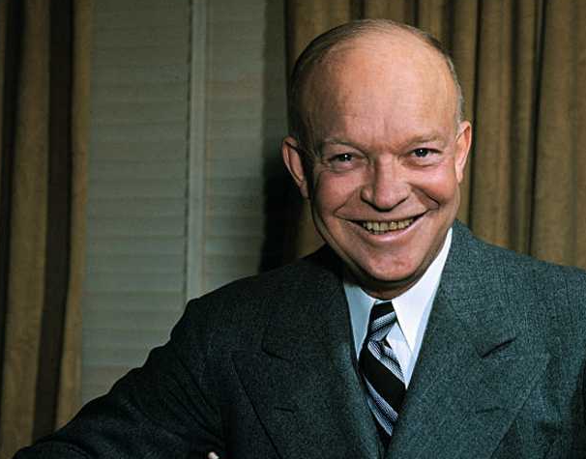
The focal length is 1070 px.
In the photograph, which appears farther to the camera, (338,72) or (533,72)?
(533,72)

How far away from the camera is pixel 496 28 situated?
9.62 ft

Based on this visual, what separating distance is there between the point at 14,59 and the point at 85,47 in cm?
29

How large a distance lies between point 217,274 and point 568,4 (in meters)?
1.34

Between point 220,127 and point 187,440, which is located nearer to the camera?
point 187,440

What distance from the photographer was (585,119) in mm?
2883

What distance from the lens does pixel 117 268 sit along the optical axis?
3512mm

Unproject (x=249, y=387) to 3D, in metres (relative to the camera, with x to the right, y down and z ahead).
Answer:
(-0.08, 0.30, 2.01)

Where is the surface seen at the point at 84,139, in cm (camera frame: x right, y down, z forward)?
(-64, -27, 334)

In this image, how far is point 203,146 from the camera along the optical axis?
3441 millimetres

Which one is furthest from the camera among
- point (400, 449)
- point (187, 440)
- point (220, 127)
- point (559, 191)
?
point (220, 127)

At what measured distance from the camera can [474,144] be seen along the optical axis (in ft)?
9.71

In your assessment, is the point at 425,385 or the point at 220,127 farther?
the point at 220,127

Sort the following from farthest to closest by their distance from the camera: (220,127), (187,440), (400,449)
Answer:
(220,127) > (187,440) > (400,449)

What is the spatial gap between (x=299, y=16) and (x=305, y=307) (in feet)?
4.22

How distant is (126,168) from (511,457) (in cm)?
199

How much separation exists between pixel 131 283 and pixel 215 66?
2.45ft

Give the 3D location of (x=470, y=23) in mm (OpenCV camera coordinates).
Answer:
(489, -567, 2958)

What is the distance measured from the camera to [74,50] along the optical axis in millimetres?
3361

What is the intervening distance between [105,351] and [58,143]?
0.68 metres

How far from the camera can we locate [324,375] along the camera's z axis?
1.93 m

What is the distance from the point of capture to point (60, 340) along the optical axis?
3359 millimetres

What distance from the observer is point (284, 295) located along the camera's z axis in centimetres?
211
